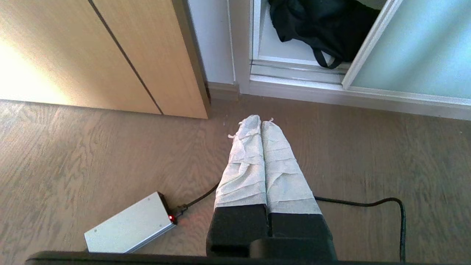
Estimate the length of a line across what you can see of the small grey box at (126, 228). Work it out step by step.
Real size ≈ 10.8 cm
Edges: (118, 213), (138, 248)
Apparent size = √((138 - 118)² + (248 - 213)²) = 40 px
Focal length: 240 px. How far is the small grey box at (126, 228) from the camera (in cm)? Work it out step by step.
Distance from the camera = focal length × real size / apparent size = 240 × 10.8 / 40 = 64.8 cm
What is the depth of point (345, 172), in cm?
72.3
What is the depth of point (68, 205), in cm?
71.7
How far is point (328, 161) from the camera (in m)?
0.740
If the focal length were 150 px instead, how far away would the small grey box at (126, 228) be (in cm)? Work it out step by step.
Distance from the camera = focal length × real size / apparent size = 150 × 10.8 / 40 = 40.5 cm
